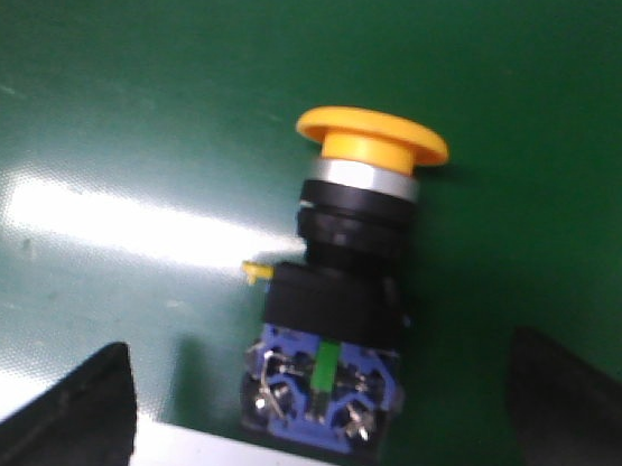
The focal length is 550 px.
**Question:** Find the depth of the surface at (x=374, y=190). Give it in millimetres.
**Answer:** 133 millimetres

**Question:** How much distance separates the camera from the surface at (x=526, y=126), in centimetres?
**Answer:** 16.7 centimetres

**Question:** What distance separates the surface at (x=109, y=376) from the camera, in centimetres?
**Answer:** 10.1 centimetres

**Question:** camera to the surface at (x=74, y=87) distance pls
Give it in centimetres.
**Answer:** 17.1 centimetres

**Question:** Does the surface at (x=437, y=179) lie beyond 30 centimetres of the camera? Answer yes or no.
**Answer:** No

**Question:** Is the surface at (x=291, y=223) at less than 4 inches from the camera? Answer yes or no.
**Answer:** No

